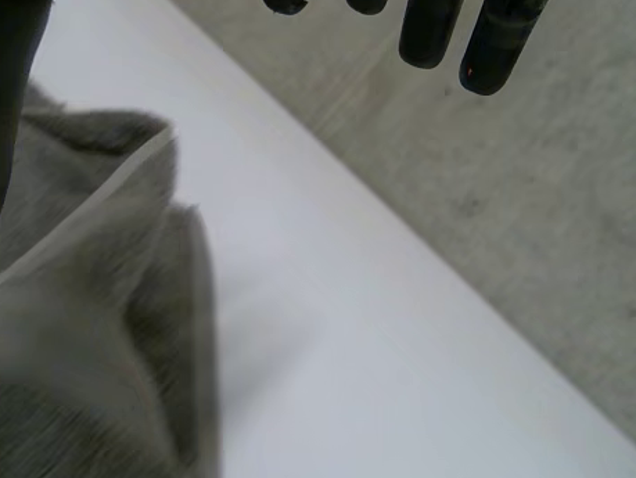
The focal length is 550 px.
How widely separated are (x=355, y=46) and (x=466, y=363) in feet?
1.30

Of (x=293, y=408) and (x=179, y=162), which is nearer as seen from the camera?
(x=293, y=408)

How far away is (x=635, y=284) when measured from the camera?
62.1 cm

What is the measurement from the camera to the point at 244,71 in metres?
0.74

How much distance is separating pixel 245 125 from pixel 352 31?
188 mm

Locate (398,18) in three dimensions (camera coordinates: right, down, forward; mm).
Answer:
(96, -265, 651)

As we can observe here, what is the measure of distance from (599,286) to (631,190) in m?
0.11

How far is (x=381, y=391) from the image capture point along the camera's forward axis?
42.7 centimetres

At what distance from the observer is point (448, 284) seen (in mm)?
653

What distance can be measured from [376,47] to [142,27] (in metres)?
0.29

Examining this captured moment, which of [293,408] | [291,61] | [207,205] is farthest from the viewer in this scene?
[291,61]

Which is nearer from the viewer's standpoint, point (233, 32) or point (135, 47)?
point (135, 47)

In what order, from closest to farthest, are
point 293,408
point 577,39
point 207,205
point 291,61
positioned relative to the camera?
point 293,408
point 207,205
point 577,39
point 291,61

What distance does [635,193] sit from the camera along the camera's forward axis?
601 mm

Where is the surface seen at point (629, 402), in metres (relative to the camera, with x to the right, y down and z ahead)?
(0.342, 0.179, 0.650)

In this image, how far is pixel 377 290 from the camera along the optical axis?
1.775 feet

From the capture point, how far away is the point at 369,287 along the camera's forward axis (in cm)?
53.4

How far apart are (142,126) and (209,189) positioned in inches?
6.34

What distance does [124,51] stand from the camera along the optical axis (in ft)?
1.90

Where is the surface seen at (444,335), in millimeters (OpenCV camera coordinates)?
(122, 94, 554)

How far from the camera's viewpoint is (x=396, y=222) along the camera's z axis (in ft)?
2.27

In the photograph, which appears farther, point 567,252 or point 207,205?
point 567,252

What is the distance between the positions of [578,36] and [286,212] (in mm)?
361
